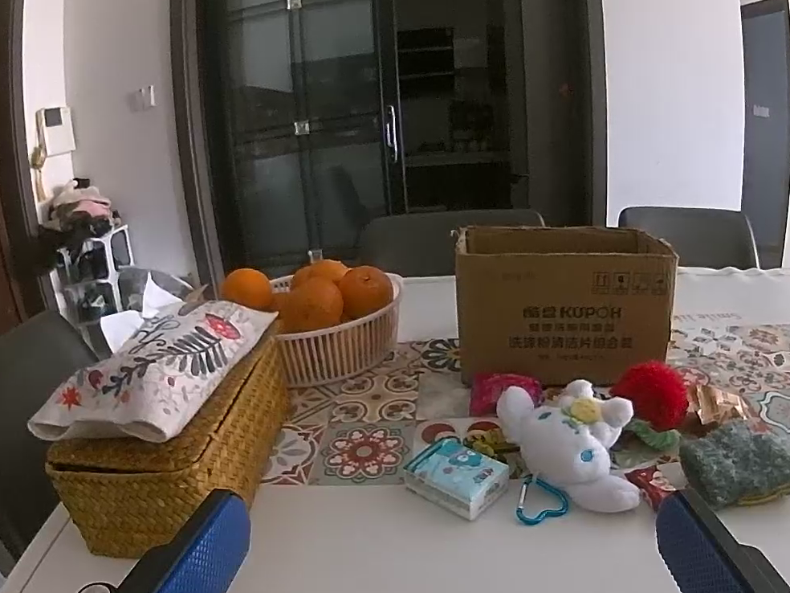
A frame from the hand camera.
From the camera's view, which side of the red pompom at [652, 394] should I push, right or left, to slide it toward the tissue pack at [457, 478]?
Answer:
right
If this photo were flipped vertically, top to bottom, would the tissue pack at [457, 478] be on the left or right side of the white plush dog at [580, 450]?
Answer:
left
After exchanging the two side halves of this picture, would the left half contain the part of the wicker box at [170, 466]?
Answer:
no
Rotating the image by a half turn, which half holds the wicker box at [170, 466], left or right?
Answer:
right
